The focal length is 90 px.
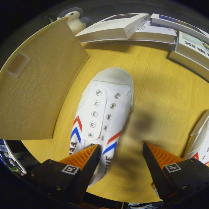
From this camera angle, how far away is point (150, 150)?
0.10m

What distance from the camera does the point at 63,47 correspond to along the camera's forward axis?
14.1cm

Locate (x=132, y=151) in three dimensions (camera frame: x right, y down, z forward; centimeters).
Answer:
(4.9, 10.2, 14.7)

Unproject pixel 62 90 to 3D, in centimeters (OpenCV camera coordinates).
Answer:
(-10.1, -3.7, 20.7)

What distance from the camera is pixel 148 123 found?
150 millimetres

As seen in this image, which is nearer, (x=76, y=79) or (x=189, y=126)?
(x=189, y=126)

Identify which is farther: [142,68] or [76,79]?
[76,79]

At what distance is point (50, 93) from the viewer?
17.6 cm

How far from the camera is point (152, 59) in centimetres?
17.2

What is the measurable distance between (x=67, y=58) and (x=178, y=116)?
266 millimetres

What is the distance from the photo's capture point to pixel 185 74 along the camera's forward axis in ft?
0.46

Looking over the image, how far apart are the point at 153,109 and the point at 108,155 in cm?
11.7

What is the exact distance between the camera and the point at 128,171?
14.0cm

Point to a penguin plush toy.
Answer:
(76, 19)

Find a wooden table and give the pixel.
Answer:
(164, 87)

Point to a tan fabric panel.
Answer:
(33, 87)

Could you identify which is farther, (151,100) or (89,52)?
(89,52)

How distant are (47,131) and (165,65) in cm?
33.5

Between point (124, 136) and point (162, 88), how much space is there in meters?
0.13

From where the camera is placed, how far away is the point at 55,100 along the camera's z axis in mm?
197
